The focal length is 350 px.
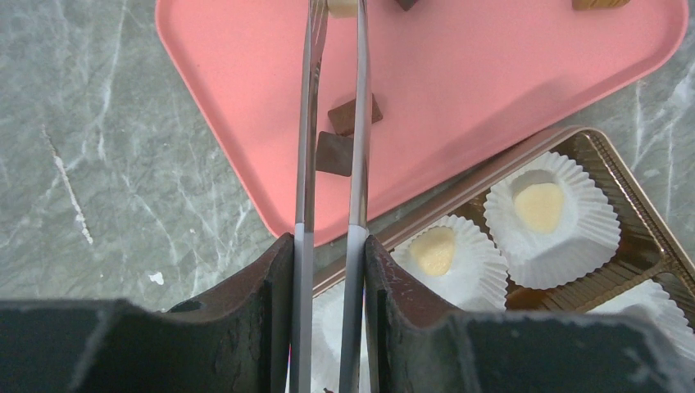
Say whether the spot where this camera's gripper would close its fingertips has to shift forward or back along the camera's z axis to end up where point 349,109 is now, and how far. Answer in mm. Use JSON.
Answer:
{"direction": "forward", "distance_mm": 94}

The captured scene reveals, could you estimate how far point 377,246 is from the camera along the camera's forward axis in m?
0.121

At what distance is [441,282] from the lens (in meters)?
0.250

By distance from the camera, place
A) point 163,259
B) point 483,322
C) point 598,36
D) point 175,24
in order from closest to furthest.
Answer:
point 483,322 → point 598,36 → point 175,24 → point 163,259

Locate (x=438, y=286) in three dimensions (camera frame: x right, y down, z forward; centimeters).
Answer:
(6.5, 6.2, 25.0)

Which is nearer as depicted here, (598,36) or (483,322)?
(483,322)

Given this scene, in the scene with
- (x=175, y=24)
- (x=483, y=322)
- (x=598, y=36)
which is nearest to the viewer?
(x=483, y=322)

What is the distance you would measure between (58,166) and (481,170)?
1.106 ft

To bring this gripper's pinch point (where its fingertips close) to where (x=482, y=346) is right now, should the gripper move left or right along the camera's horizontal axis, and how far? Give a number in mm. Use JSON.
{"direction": "right", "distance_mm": 19}

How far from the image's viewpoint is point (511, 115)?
0.799ft

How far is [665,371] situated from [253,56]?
276 mm

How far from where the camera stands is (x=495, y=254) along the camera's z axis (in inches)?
9.26

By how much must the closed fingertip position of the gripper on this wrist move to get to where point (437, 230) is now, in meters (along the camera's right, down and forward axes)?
(0.067, 0.004, 0.088)

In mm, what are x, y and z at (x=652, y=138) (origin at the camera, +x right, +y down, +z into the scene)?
(208, -41, 237)

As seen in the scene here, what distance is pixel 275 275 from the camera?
0.099 meters

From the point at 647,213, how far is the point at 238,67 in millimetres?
279

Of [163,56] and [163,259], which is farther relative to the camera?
[163,259]

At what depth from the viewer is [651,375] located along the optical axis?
32 millimetres

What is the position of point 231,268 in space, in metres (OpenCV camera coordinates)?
(-0.093, 0.056, 0.286)

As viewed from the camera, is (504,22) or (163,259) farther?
(163,259)

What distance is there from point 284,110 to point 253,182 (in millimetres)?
60

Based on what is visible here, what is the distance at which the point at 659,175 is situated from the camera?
0.787 ft

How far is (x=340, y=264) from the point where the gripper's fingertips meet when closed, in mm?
96

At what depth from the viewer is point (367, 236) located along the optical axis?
132mm

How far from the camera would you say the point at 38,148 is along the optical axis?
29.4 centimetres

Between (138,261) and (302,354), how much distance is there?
0.258m

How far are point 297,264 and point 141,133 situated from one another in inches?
9.46
